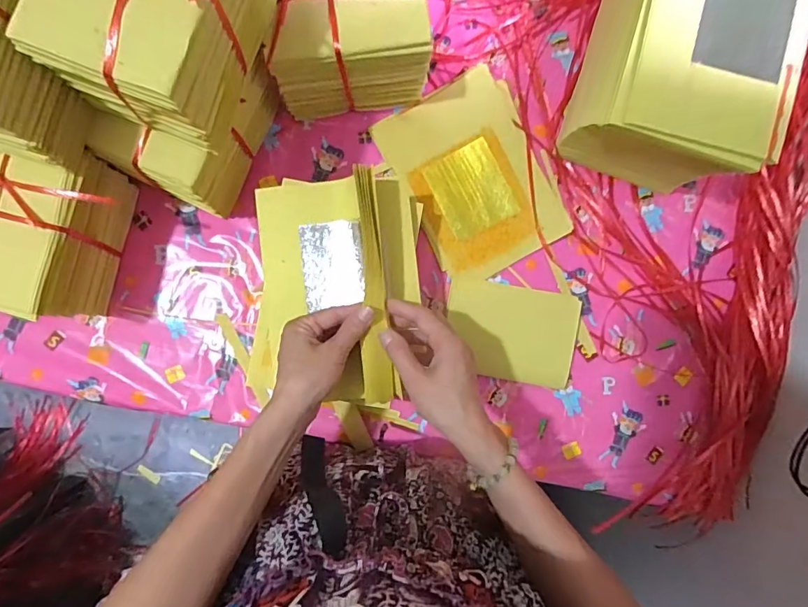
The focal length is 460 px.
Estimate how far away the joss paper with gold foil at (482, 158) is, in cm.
57.6
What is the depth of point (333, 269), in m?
0.425
